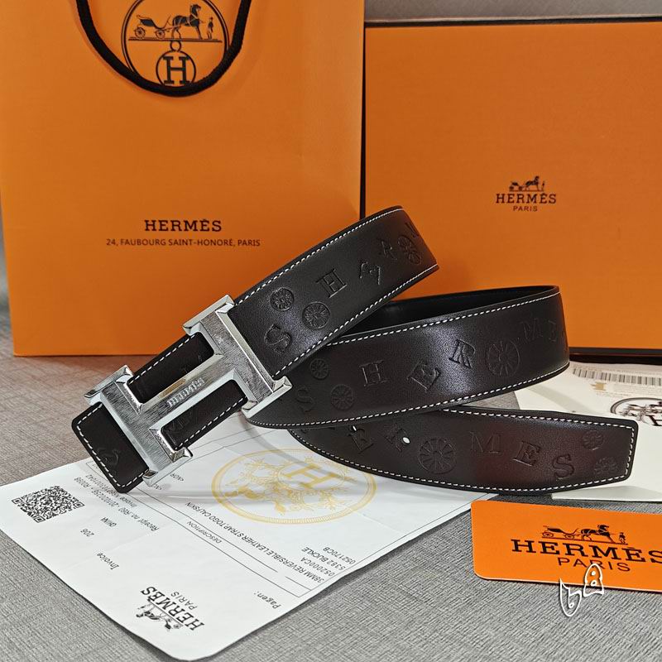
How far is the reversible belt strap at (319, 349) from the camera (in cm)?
39.4
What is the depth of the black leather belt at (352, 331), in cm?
39.4
